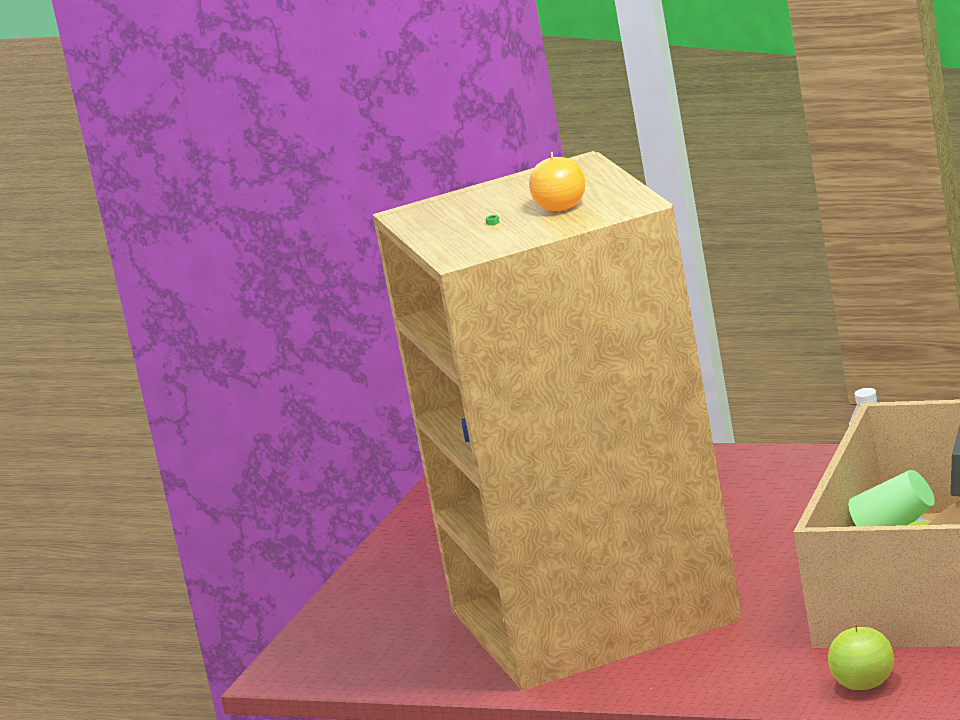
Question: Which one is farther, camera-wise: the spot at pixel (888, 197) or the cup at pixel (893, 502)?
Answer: Between the spot at pixel (888, 197) and the cup at pixel (893, 502), the one lying at greater depth is the spot at pixel (888, 197).

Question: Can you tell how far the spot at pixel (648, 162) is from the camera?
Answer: From the viewpoint of this photo, the spot at pixel (648, 162) is 6.83 m away.

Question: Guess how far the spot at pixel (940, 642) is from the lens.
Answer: In camera coordinates, the spot at pixel (940, 642) has a depth of 4.82 m.

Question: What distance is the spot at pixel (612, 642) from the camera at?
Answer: The spot at pixel (612, 642) appears at a camera distance of 4.94 m.

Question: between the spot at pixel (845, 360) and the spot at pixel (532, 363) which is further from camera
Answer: Comparing how far the spot at pixel (845, 360) and the spot at pixel (532, 363) are from the camera, the farther is the spot at pixel (845, 360).

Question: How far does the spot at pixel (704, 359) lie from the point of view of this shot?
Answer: From the look of it, the spot at pixel (704, 359) is 6.96 m from the camera.

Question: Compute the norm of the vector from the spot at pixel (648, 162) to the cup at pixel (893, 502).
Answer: The straight-line distance between the spot at pixel (648, 162) and the cup at pixel (893, 502) is 1.94 m.

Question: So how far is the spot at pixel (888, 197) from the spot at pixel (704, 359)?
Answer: Measured in 3D, the distance from the spot at pixel (888, 197) to the spot at pixel (704, 359) is 0.48 m.

